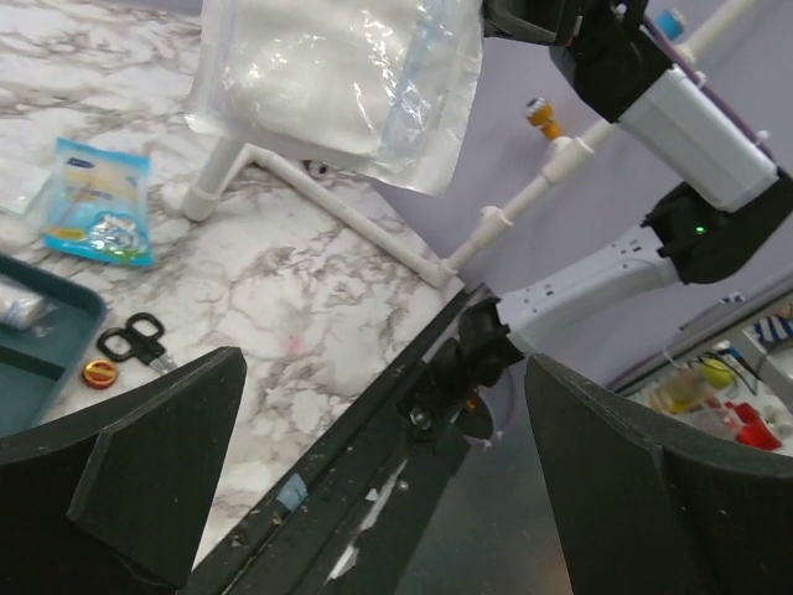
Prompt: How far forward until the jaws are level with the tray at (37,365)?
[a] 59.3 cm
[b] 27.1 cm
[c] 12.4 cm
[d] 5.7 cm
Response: c

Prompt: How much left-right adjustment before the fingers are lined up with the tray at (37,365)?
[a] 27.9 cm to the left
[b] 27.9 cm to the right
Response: a

